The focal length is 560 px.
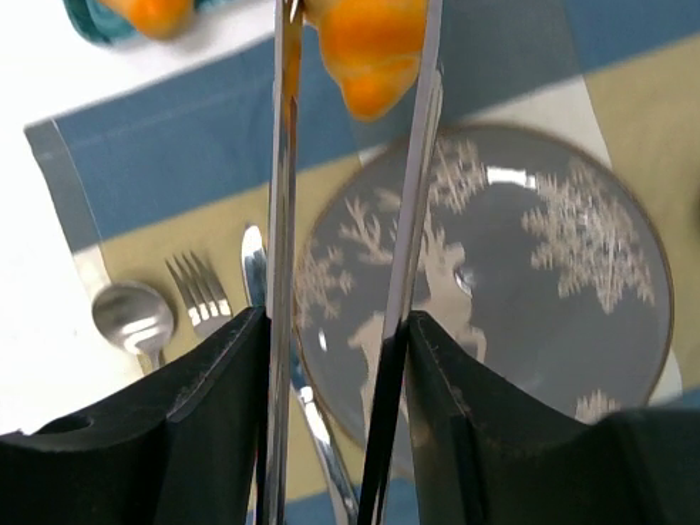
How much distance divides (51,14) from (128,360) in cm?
22.5

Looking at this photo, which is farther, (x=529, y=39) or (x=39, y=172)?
(x=39, y=172)

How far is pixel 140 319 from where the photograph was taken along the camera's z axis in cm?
34.4

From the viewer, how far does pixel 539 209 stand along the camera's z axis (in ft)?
1.04

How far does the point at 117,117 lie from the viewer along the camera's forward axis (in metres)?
0.35

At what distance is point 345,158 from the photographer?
1.093ft

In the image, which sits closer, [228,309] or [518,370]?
[518,370]

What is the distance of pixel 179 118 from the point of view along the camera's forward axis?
34.4 cm

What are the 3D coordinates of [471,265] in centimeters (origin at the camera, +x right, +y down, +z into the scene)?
(7.2, 0.2, 32.7)

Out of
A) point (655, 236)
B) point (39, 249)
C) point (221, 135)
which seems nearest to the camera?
point (655, 236)

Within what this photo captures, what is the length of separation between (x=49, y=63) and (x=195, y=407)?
0.35 meters

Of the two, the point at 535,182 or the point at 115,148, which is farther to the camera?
the point at 115,148

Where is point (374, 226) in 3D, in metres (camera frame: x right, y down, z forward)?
(0.015, -0.021, 0.328)

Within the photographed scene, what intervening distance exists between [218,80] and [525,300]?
0.23 meters

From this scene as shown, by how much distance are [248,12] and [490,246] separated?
0.20 metres

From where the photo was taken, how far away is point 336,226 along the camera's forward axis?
32.8 centimetres

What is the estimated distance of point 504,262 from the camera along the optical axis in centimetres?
32.5

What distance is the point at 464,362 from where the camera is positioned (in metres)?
0.10

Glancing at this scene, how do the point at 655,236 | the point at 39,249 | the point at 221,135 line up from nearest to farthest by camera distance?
1. the point at 655,236
2. the point at 221,135
3. the point at 39,249

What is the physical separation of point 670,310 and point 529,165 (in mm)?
113

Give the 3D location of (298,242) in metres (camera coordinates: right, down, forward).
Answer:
(-0.031, -0.012, 0.338)

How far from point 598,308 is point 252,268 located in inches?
8.17

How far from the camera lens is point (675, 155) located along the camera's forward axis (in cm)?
31.2
